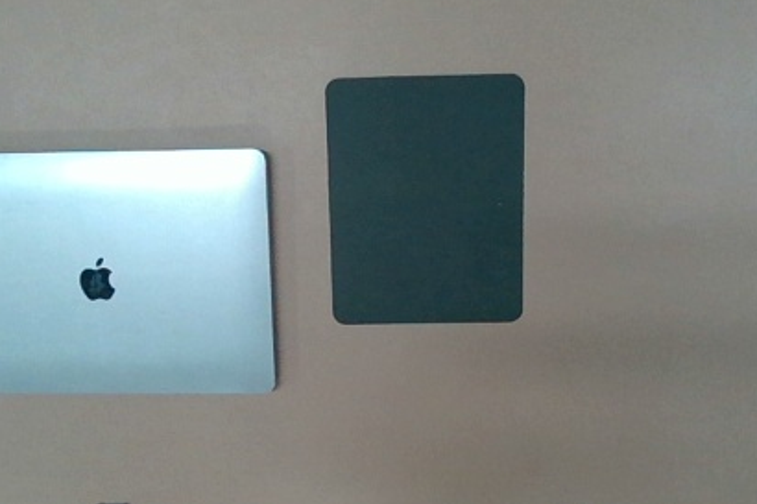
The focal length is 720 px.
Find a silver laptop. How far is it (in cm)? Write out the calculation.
Pixel: (84, 270)
Endpoints: (91, 151), (95, 391)
Span in pixels = √((95 − 91)² + (391 − 151)²) = 240 px
Real span ≈ 21.1 cm
Distance from the camera = focal length × real span / span in pixels = 720 × 21.1 / 240 = 63.3 cm
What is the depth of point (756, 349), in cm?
62.5
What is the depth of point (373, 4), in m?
0.582
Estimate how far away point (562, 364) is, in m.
0.630
